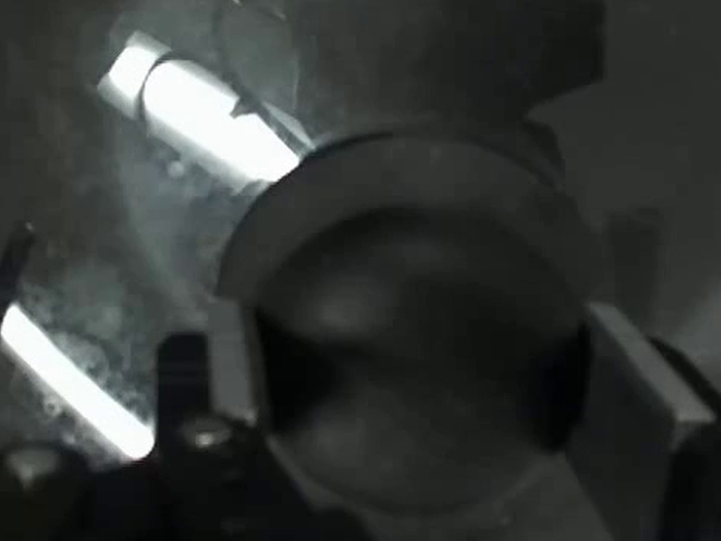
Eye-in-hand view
farther item, point x=512, y=329 vs point x=194, y=387 ... point x=512, y=329
point x=686, y=463 range from camera (m) ... 0.137
front-most of point x=230, y=466, point x=352, y=480 ... point x=230, y=466
point x=279, y=319 distance from viewpoint (m) ... 0.164
estimated depth of point x=638, y=518 (m) ... 0.148
point x=512, y=329 to point x=686, y=463 dist (m) ... 0.034
